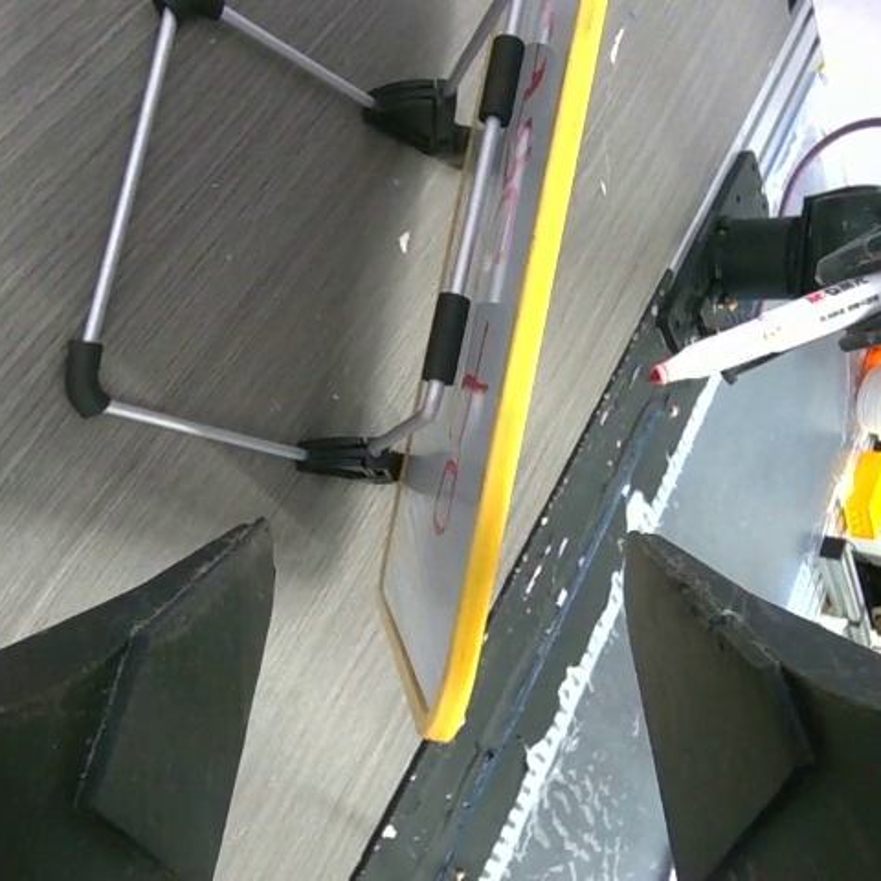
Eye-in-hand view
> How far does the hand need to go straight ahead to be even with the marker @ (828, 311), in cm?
5.8
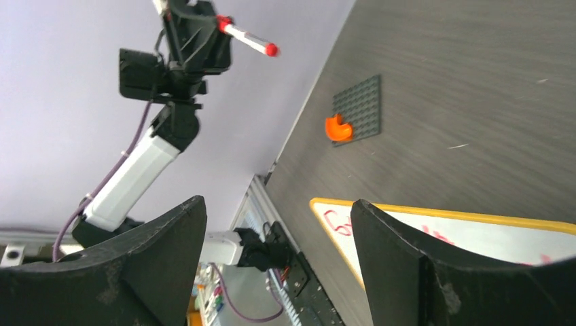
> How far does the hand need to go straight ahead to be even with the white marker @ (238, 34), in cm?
21.7
